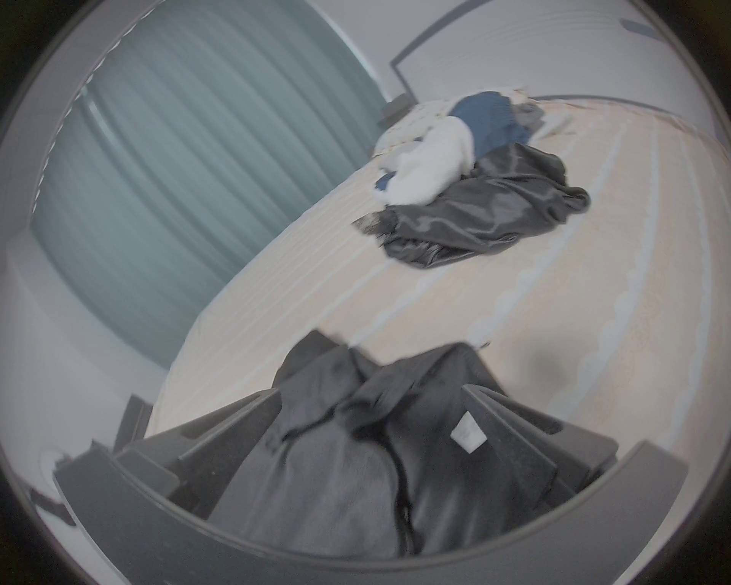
Is the gap between the camera and the surface at x=426, y=178 smaller than 10 cm? Answer in JSON.
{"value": false}

Depth-wise, which is further back, the surface at x=250, y=308 or the surface at x=352, y=122? Answer in JSON.
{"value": "surface at x=352, y=122"}

I need to know: is the surface at x=274, y=167 nearer the camera than the surface at x=205, y=371 is? Answer in JSON.
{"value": false}

distance from camera to the surface at x=451, y=155 in cm? Answer in JSON.
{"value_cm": 20}

From where this photo was taken, how far away is the surface at x=541, y=280 in cm? Answer in JSON.
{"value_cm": 13}

